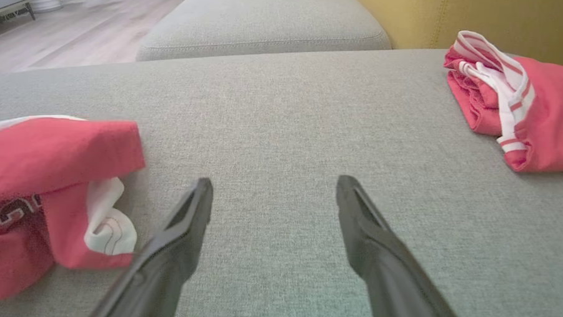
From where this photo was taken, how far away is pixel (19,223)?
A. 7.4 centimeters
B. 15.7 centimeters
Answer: B. 15.7 centimeters
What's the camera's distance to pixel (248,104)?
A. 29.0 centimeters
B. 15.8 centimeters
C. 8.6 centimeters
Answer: A. 29.0 centimeters
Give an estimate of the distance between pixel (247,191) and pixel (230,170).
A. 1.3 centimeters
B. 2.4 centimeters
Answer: B. 2.4 centimeters
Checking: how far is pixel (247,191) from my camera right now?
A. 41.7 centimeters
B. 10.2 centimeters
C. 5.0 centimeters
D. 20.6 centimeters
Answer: D. 20.6 centimeters
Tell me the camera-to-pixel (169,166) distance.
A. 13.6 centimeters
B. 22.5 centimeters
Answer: B. 22.5 centimeters
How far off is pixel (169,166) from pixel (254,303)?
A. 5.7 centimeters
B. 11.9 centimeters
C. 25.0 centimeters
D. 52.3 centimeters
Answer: B. 11.9 centimeters
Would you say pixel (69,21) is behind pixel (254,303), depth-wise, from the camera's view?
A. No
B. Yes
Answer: B. Yes
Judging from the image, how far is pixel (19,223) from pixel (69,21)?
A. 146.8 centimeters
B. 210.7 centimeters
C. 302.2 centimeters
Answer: C. 302.2 centimeters
